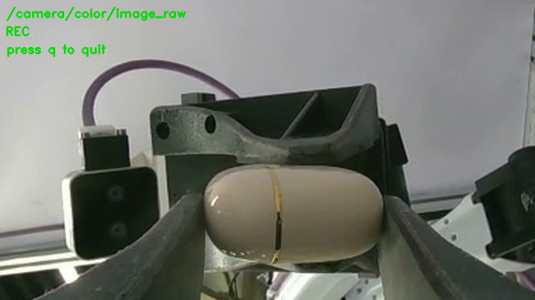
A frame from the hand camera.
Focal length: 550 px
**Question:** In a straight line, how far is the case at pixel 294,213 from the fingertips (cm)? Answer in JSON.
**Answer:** {"estimate_cm": 2}

